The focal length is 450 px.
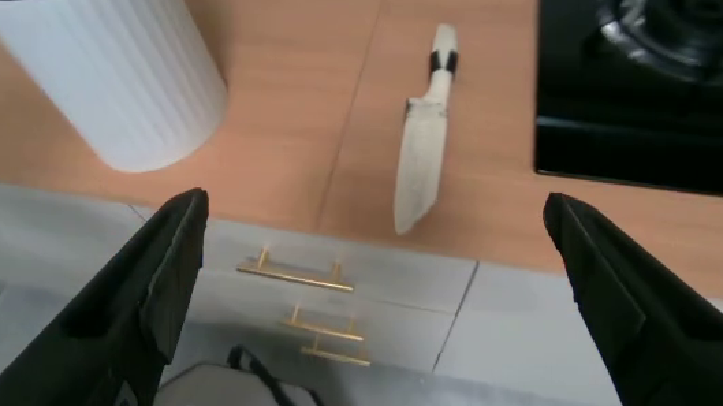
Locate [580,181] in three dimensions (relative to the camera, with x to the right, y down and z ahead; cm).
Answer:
(20.8, -2.0, 43.1)

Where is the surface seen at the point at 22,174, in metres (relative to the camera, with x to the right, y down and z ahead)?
(-0.376, -0.032, 0.479)

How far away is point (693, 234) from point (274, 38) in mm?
486

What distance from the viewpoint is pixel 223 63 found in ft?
1.755

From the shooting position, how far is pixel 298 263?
19.95 inches

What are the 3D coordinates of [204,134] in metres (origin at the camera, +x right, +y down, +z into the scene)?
(-0.167, -0.072, 0.470)

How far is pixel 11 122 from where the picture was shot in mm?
518

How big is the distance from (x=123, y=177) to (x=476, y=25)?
1.429ft

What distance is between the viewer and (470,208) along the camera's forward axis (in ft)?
1.389

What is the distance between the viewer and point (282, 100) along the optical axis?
503 millimetres

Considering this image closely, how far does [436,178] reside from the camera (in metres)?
0.427

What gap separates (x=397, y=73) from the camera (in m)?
0.511

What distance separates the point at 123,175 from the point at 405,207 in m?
0.299

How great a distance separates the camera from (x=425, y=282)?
505mm

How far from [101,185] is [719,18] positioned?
26.79 inches

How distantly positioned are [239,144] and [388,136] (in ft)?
0.522

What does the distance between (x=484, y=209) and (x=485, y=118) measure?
0.108 m

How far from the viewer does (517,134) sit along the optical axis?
0.459m
